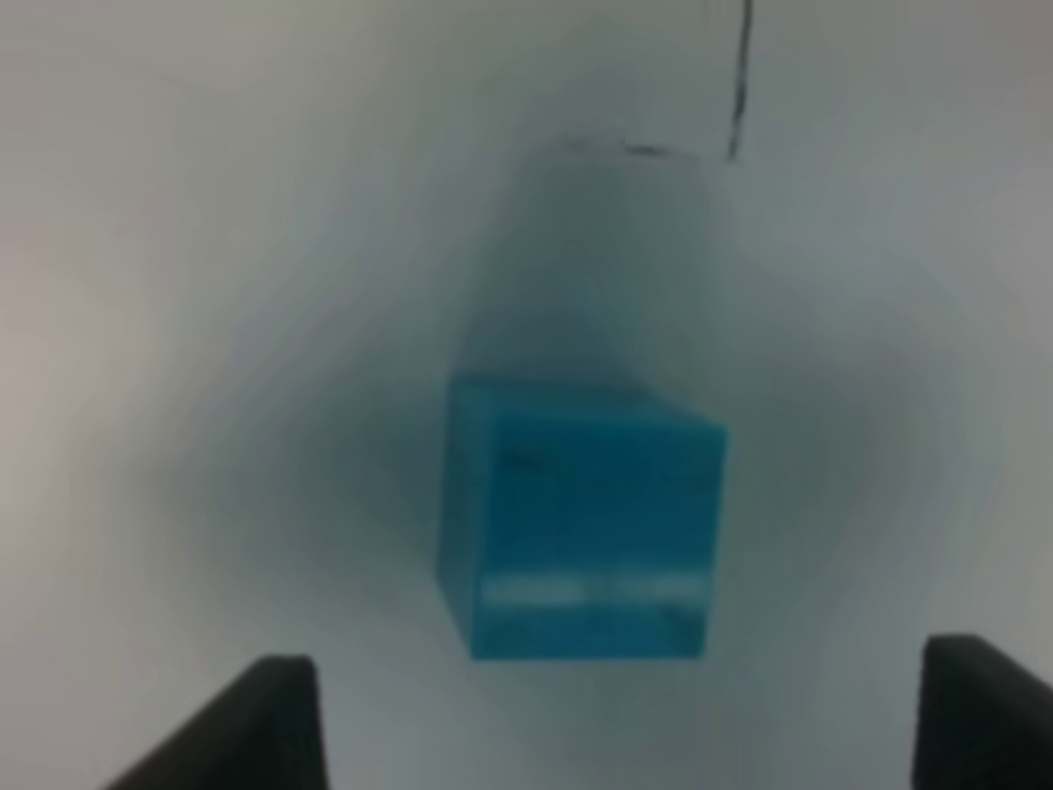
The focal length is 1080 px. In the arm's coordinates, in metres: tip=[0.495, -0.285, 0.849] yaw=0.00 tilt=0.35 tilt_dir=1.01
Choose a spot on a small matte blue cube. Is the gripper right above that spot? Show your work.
Small matte blue cube: at (581, 489)
Spot straight below the gripper: (514, 586)
Error right in the picture ~ 0.011 m
Error up in the picture ~ 0.015 m
Picture right, in the arm's axes = (cos(yaw), sin(yaw)) = (cos(0.00), sin(0.00)) = (1.000, 0.000)
Picture up, in the arm's axes = (-sin(yaw), cos(yaw)) = (0.000, 1.000)
Move = error right * picture right + error up * picture up = 0.011 * (1.000, 0.000) + 0.015 * (0.000, 1.000) = (0.011, 0.015) m
New position = tip + move = (0.495, -0.285) + (0.011, 0.015) = (0.506, -0.270) m
Length of the move = sqrt(0.011**2 + 0.015**2) = 0.019 m
Lined up (within 0.02 m)? 0.019 < 0.02, so yes
